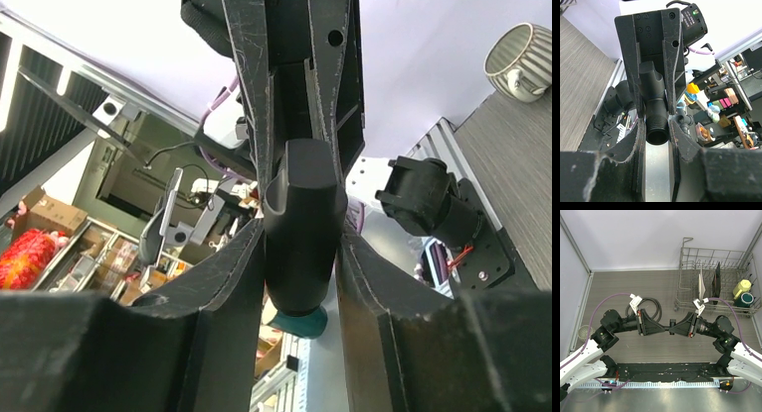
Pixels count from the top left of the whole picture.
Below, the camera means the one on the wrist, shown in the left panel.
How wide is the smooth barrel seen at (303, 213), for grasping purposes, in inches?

approximately 0.9in

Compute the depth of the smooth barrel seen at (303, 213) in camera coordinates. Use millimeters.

approximately 105mm

